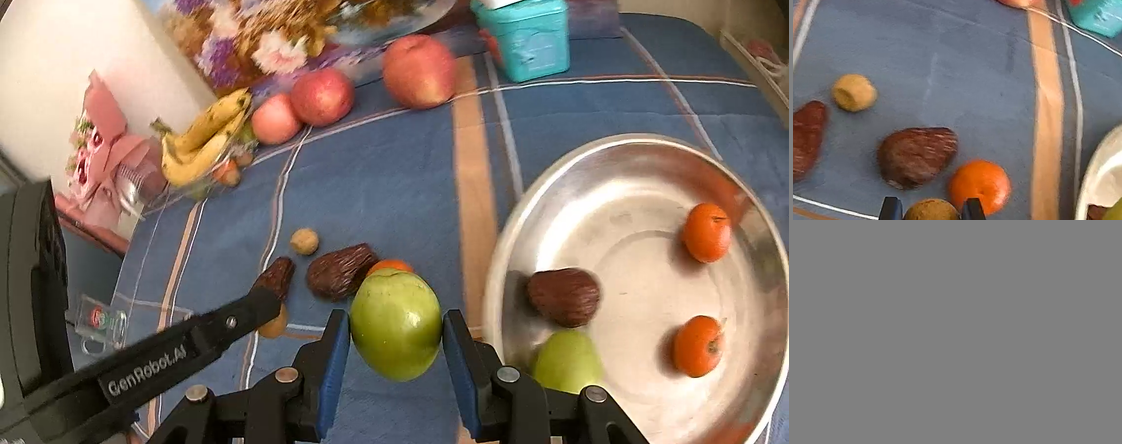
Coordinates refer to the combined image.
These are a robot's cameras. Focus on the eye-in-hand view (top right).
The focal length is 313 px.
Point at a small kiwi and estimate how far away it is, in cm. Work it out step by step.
Position in the image: (855, 92)
Opposite edges: (841, 76), (865, 110)
Size in the image = sqrt((865 - 841)^2 + (110 - 76)^2) = 42 px
Physical size: about 2.6 cm
Distance from the camera = focal length * physical size / size in the image = 313 * 2.6 / 42 = 19.4 cm
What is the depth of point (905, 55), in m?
0.223
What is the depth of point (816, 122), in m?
0.175
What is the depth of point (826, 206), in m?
0.173
